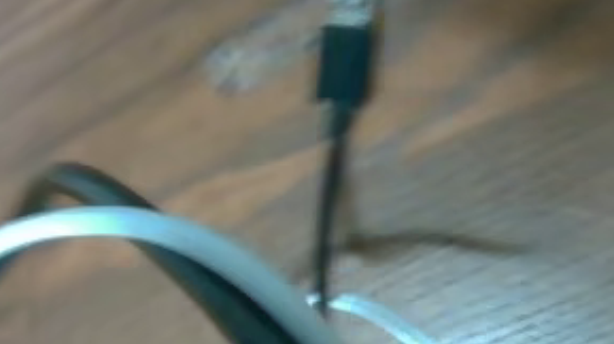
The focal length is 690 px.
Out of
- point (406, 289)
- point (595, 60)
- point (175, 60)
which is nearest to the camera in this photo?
point (595, 60)

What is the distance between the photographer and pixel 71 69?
9.06 inches

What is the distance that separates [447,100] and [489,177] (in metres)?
0.024

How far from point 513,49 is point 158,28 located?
4.12 inches

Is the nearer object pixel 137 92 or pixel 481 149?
pixel 481 149

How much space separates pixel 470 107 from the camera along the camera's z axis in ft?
0.600

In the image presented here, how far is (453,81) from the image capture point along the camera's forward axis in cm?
18.4

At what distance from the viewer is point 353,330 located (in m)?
0.202

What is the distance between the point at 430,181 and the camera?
0.620ft

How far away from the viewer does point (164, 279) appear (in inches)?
8.87

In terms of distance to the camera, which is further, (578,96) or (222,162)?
(222,162)

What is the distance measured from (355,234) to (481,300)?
4.0cm

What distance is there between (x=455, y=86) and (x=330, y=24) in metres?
0.039

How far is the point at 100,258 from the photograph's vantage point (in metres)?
0.234

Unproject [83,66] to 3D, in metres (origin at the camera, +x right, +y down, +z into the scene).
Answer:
(-0.066, -0.032, 0.228)

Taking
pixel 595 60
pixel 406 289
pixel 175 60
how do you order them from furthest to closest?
pixel 175 60, pixel 406 289, pixel 595 60

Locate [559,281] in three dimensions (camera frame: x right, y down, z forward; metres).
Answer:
(0.068, 0.030, 0.177)

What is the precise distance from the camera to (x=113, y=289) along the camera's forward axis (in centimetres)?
23.3

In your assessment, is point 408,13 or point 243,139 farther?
point 243,139

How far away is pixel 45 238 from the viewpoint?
0.790ft

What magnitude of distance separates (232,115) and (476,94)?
7.2cm

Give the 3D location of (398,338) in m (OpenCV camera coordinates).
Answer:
(0.027, 0.048, 0.197)
